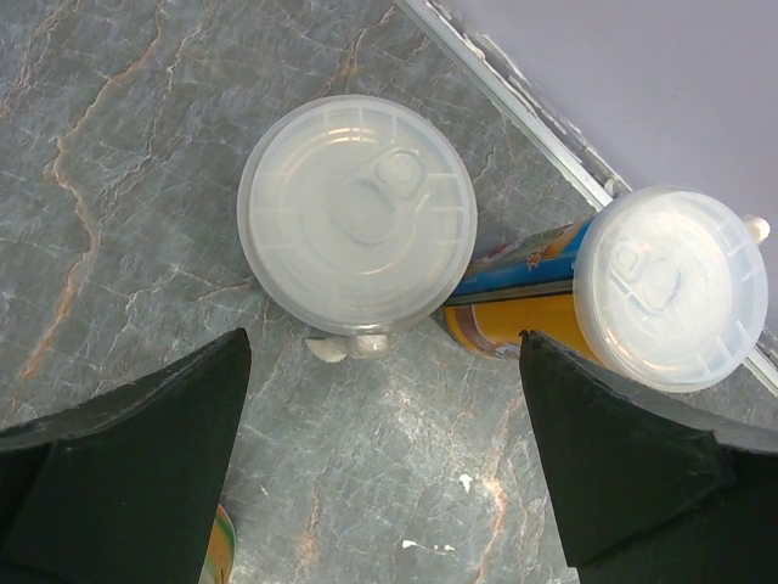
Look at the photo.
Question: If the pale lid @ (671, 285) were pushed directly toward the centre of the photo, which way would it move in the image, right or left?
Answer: left

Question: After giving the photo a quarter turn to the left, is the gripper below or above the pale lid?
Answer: below

